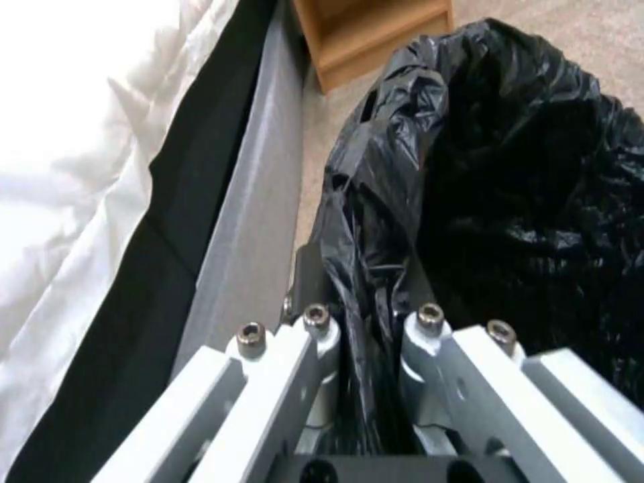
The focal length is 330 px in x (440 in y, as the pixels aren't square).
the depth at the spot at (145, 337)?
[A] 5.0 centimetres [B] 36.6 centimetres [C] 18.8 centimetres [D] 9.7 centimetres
B
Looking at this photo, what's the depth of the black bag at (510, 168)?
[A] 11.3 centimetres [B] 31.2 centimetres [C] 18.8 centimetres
C
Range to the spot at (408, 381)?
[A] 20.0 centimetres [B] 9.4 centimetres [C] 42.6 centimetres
B
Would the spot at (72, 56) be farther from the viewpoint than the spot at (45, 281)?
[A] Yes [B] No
A
